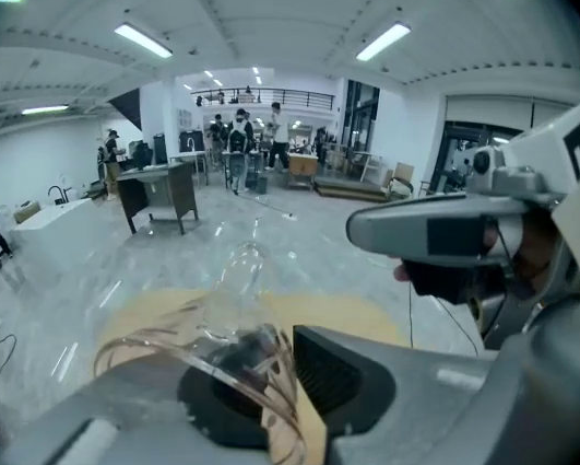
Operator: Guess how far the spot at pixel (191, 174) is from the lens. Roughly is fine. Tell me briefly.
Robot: 1.7 meters or so.
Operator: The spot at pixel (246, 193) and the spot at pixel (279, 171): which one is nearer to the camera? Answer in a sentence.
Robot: It looks like the spot at pixel (246, 193) is nearer.
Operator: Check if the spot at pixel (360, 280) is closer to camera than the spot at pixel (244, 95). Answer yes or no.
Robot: Yes
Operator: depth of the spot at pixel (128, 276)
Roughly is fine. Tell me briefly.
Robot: 1.0 meters, roughly.
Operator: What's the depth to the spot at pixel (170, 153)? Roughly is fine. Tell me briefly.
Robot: Approximately 3.1 meters.
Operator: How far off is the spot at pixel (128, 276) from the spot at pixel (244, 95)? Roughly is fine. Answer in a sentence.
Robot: That's roughly 6.7 meters.
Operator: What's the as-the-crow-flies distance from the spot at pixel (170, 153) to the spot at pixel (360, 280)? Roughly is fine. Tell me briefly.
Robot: Somewhere around 4.3 meters.
